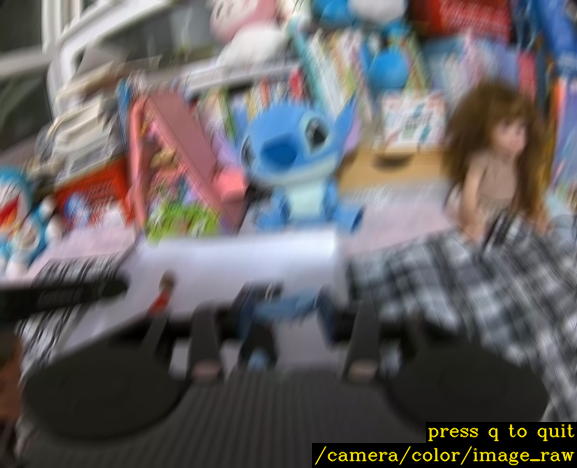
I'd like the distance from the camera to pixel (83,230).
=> 0.497 m.
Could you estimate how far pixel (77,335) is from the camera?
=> 0.226 m.
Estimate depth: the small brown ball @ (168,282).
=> 0.307 m.
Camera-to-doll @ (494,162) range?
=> 0.306 m.
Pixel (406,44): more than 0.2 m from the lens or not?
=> Yes.
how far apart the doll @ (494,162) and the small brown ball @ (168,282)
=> 0.490 m.
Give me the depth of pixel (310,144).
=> 0.321 m.
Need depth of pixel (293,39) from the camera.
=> 0.389 m.
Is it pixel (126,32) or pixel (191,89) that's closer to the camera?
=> Pixel (191,89).
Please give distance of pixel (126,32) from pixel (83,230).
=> 0.609 m.
